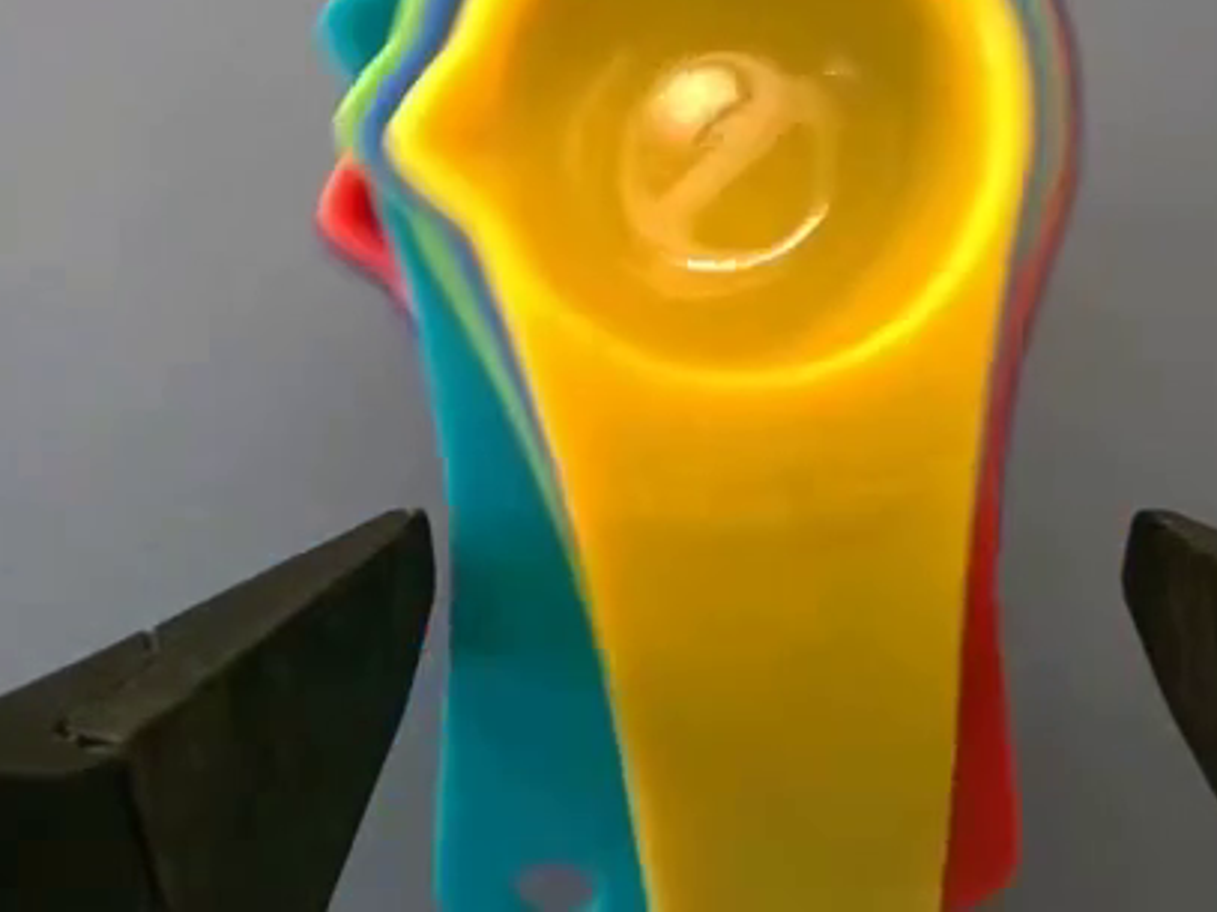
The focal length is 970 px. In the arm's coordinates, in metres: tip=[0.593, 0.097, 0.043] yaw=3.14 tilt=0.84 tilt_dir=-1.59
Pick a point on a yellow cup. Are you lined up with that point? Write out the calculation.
Yellow cup: at (734, 121)
Going straight down, the gripper lands at: (785, 550)
Gap right in the picture ~ -0.007 m
Gap up in the picture ~ 0.034 m
Picture right, in the arm's axes = (cos(yaw), sin(yaw)) = (cos(3.14), sin(3.14)) = (-1.000, 0.002)
Picture up, in the arm's axes = (-sin(yaw), cos(yaw)) = (-0.002, -1.000)
Move = gap right * picture right + gap up * picture up = -0.007 * (-1.000, 0.002) + 0.034 * (-0.002, -1.000) = (0.007, -0.034) m
New position = tip + move = (0.593, 0.097) + (0.007, -0.034) = (0.600, 0.063) m
Length of the move = sqrt(0.007**2 + (-0.034)**2) = 0.035 m
Lined up (within 0.02 m)? 0.035 >= 0.02, so no
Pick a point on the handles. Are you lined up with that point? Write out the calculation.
Handles: at (749, 644)
Going straight down, the gripper lands at: (785, 550)
Gap right in the picture ~ -0.006 m
Gap up in the picture ~ -0.014 m
Picture right, in the arm's axes = (cos(yaw), sin(yaw)) = (cos(3.14), sin(3.14)) = (-1.000, 0.002)
Picture up, in the arm's axes = (-sin(yaw), cos(yaw)) = (-0.002, -1.000)
Move = gap right * picture right + gap up * picture up = -0.006 * (-1.000, 0.002) + (-0.014) * (-0.002, -1.000) = (0.006, 0.014) m
New position = tip + move = (0.593, 0.097) + (0.006, 0.014) = (0.599, 0.111) m
Length of the move = sqrt(0.006**2 + 0.014**2) = 0.015 m
Lined up (within 0.02 m)? 0.015 < 0.02, so yes
